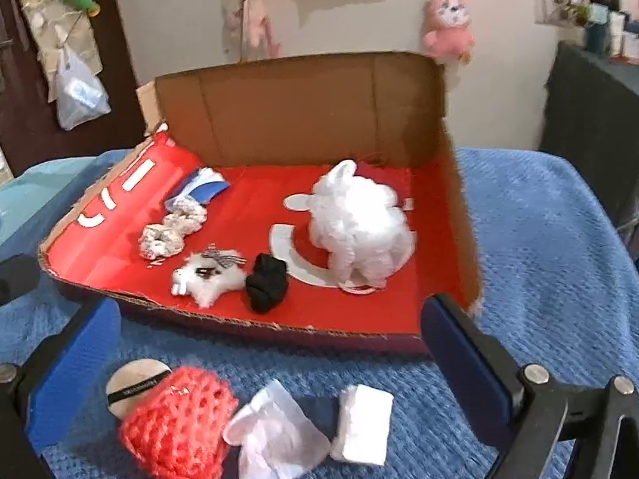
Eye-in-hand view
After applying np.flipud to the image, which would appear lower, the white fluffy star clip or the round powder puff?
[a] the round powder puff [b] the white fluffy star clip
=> [b] the white fluffy star clip
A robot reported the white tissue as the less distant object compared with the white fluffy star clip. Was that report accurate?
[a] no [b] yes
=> [b] yes
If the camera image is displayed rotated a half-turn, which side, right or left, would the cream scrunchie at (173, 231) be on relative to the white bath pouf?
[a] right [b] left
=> [a] right
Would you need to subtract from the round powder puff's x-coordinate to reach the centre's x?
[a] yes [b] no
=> [b] no
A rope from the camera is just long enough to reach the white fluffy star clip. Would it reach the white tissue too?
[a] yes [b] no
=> [a] yes
